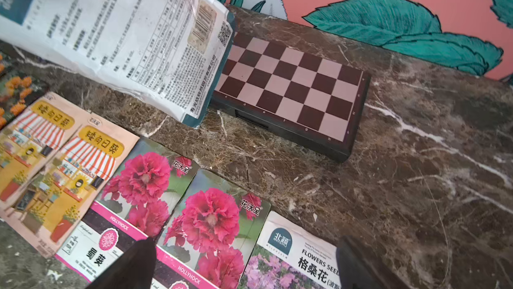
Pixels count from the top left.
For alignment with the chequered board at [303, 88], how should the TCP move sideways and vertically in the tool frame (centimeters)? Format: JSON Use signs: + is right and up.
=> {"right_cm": 9.1, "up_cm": 0.4}
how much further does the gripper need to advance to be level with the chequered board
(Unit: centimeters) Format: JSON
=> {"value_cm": 24.6}
